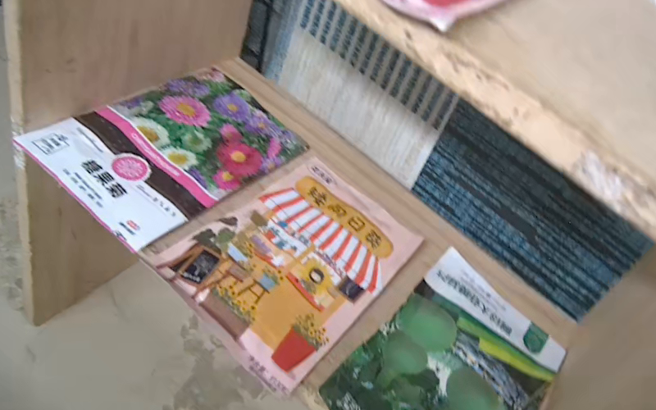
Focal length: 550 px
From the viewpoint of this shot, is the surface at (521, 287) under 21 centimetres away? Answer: No.
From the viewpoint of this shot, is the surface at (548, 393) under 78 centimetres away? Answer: Yes.
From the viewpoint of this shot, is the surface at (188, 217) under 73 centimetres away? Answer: Yes.
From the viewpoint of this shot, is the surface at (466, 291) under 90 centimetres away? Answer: Yes.
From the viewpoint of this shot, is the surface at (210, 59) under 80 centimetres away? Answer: Yes.
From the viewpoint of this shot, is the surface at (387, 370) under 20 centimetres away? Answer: No.
